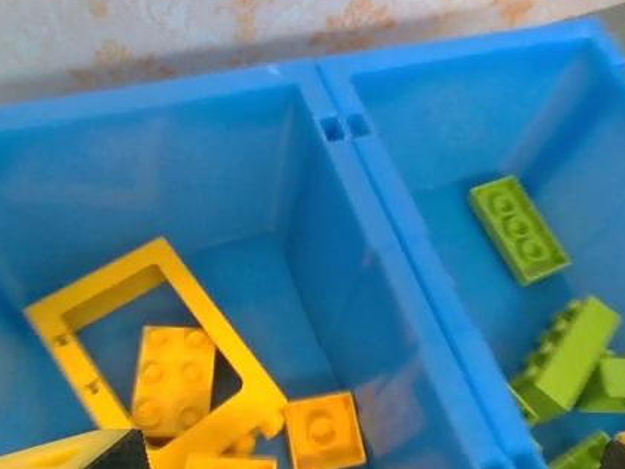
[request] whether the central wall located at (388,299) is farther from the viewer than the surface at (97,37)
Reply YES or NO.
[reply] NO
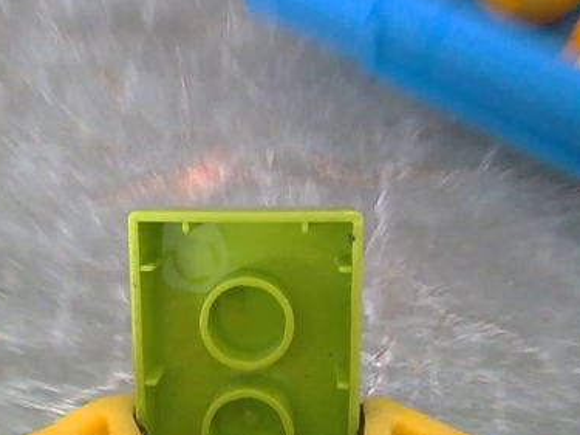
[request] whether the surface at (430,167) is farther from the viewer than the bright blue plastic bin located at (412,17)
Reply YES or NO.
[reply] YES
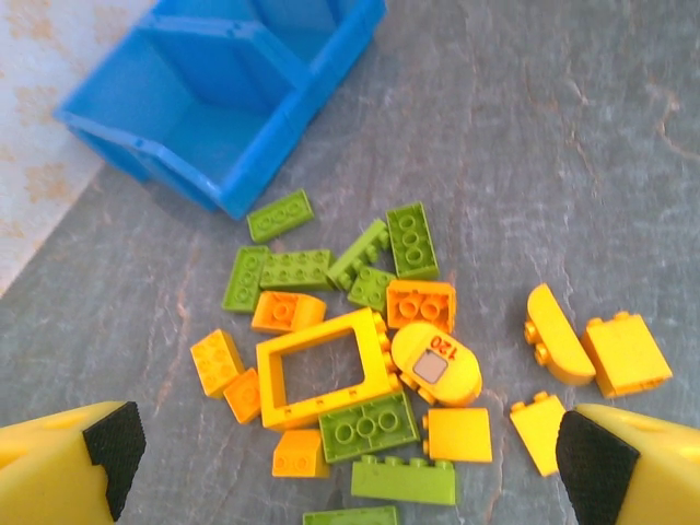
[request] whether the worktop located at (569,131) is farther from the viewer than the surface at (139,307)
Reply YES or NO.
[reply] NO
